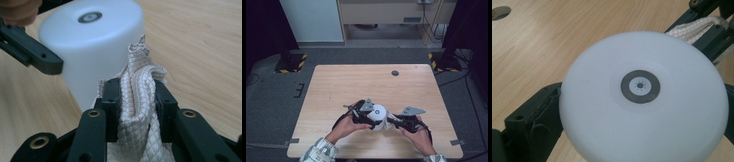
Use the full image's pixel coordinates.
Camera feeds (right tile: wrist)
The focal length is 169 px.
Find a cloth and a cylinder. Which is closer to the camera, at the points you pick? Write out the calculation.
Cloth: pixel (696, 26), depth ~ 12.5 cm
Cylinder: pixel (642, 100), depth ~ 7.3 cm
Depths: 7.3 < 12.5
Answer: cylinder
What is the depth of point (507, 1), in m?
0.358
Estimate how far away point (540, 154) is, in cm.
6.8
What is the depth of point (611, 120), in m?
0.069
